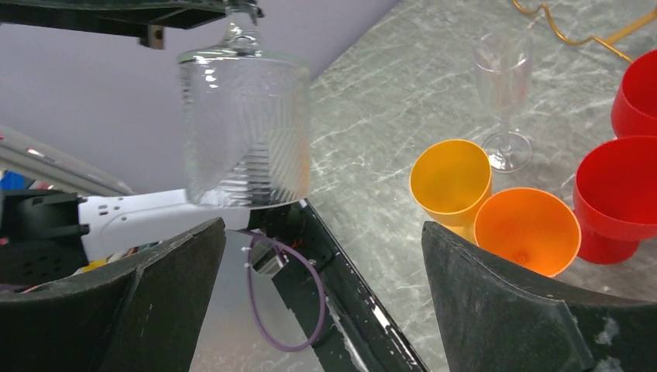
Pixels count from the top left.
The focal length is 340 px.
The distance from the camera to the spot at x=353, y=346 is 47.8 centimetres.
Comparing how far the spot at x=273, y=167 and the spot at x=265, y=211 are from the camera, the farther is the spot at x=265, y=211.
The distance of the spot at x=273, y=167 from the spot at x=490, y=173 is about 24.7 centimetres.
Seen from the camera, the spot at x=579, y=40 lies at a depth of 51.8 centimetres.
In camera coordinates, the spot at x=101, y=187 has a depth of 66.5 centimetres.
